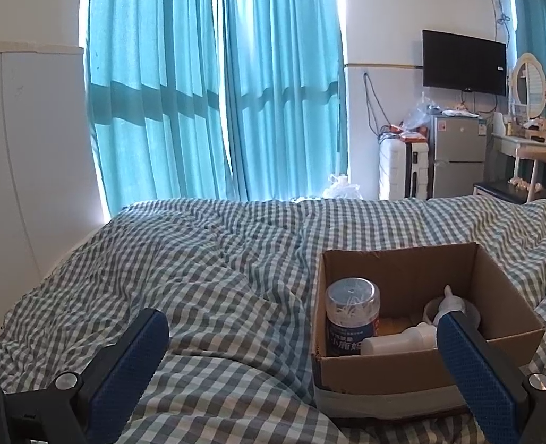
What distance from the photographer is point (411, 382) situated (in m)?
0.234

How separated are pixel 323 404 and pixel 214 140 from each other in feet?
7.146

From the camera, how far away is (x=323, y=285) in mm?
370

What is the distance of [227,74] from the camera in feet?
7.523

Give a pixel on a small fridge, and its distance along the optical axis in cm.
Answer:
(455,153), 189.1 cm

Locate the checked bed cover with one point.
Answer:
[219, 270]

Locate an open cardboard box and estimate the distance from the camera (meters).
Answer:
(500, 309), 0.300 meters

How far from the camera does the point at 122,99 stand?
115.0 cm

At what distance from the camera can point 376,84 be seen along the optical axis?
2.178m

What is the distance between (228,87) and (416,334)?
2.362 meters

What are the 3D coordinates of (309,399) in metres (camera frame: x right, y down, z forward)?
(0.033, 0.178, 0.293)

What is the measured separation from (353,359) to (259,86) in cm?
243.4

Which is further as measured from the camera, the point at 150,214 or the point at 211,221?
the point at 150,214

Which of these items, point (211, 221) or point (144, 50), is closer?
point (211, 221)

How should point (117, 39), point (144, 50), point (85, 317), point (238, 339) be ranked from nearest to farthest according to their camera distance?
1. point (238, 339)
2. point (85, 317)
3. point (117, 39)
4. point (144, 50)

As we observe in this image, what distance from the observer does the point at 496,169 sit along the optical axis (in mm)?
2015

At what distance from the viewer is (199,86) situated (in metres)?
1.824

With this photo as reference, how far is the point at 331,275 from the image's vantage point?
41.3 cm

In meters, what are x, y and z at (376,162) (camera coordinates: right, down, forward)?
(0.782, -0.457, 2.377)

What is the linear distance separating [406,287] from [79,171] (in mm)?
886
